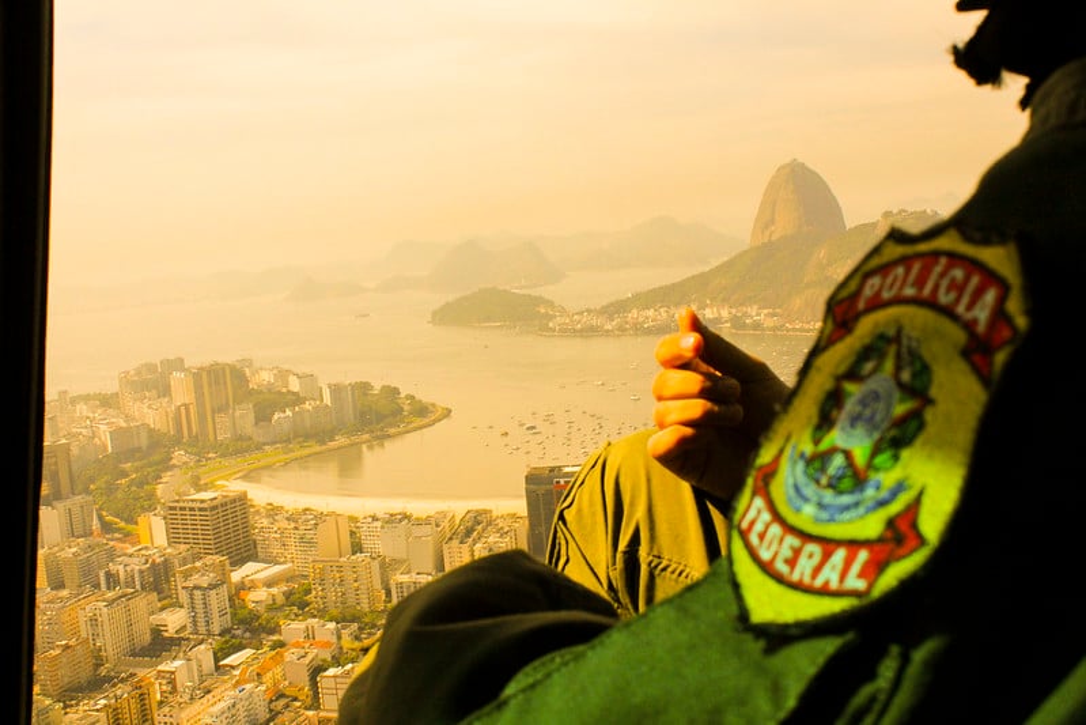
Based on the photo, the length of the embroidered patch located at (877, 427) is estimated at 0.122 m.
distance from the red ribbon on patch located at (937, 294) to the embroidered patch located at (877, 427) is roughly 0.042 m
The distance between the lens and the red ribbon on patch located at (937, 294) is 0.412 m.
